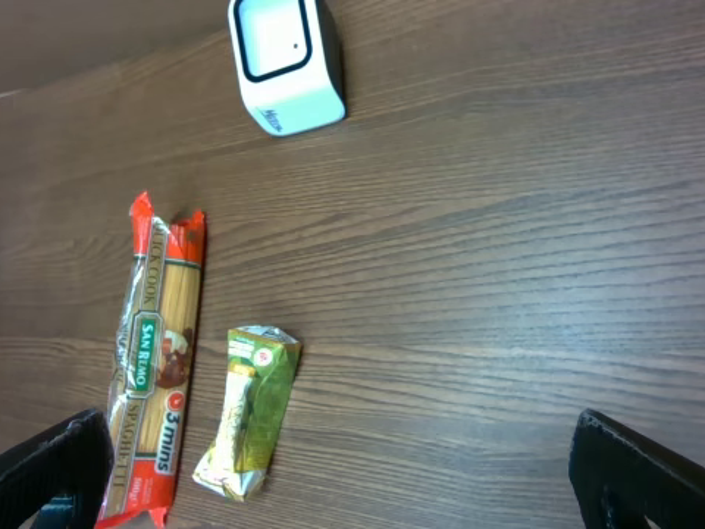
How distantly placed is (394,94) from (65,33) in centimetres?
48.3

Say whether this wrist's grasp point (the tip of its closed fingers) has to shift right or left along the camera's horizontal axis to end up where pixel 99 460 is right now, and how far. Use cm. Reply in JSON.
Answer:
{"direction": "left", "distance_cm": 4.6}

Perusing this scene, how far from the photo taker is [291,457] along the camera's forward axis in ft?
1.33

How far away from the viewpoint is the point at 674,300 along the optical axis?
326mm

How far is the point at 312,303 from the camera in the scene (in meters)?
0.43

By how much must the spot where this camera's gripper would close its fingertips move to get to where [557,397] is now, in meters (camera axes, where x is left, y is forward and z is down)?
(-0.148, 0.245, 0.059)

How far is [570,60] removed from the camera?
1.291 ft

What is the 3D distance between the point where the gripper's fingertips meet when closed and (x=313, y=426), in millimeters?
329

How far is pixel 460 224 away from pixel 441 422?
159mm

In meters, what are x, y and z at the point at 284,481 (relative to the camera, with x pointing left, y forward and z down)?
(0.058, 0.404, 0.185)

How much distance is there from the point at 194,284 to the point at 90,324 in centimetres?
16.8

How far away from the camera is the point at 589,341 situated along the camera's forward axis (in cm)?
34.0

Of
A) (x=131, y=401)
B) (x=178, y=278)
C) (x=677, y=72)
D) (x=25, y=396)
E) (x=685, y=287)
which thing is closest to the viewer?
(x=685, y=287)

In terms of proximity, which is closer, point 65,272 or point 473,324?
point 473,324

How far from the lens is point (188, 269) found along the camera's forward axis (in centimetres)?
46.6

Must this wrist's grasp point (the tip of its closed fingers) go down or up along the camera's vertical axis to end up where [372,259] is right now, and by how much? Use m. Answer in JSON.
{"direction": "up", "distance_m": 0.039}

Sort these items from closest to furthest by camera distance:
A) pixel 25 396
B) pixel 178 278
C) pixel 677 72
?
1. pixel 677 72
2. pixel 178 278
3. pixel 25 396

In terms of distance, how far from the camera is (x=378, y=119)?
1.483 feet

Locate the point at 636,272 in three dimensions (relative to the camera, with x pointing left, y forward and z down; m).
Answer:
(-0.200, 0.339, 0.006)

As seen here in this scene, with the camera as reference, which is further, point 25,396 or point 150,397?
point 25,396

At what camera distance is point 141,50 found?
0.63 metres

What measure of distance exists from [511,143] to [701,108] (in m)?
0.13

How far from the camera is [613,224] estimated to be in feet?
1.16

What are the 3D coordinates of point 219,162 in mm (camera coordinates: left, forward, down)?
(146, 519, -112)

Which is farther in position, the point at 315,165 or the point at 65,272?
the point at 65,272

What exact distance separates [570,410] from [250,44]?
0.41 metres

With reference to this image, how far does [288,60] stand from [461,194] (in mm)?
195
